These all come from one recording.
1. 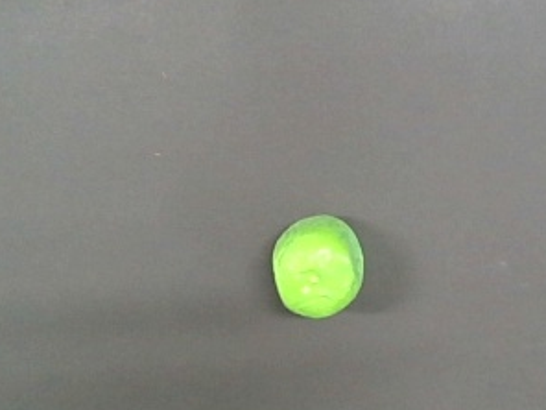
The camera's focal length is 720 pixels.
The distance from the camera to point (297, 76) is 564 mm.
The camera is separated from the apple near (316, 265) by 515 mm.
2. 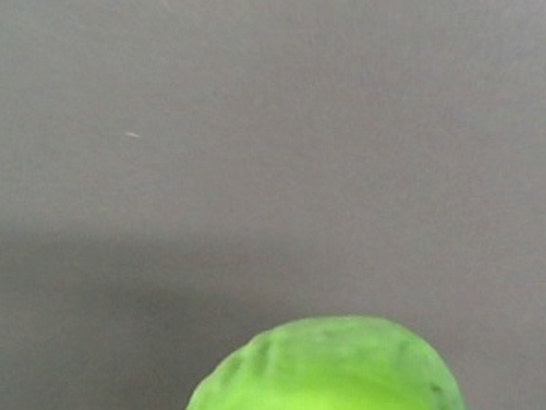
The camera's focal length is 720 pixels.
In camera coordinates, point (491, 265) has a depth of 340 mm.
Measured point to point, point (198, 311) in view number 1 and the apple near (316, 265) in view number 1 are 140 mm apart.
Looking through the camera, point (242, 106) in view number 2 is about 345 mm away.
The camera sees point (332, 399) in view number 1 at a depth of 605 mm.
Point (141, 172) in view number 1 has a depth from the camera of 596 mm.
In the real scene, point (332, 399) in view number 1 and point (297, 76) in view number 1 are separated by 272 mm, point to point.
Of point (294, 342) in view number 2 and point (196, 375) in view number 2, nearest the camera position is point (294, 342) in view number 2.
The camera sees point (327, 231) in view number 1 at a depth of 530 mm.
